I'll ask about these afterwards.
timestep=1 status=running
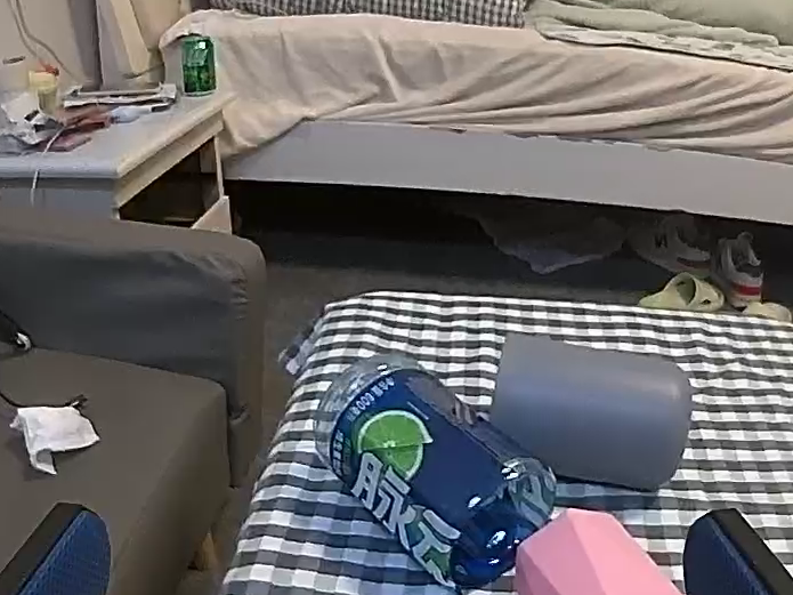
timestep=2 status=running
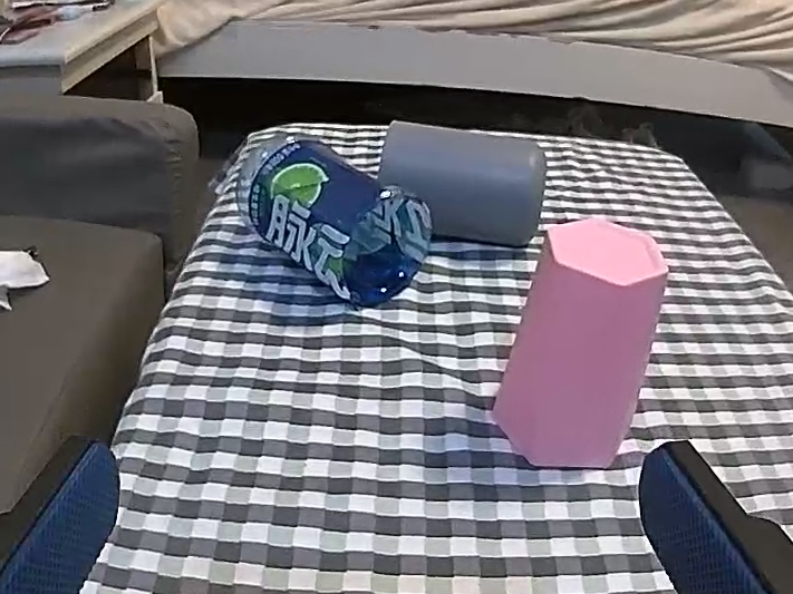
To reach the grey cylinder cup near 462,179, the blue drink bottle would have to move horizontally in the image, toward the right.
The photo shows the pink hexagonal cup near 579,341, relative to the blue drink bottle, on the right.
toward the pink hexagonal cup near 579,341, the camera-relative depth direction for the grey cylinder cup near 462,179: closer
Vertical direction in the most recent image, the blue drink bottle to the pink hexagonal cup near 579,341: down.
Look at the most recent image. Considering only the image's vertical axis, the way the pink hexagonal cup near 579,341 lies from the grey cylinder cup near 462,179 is down.
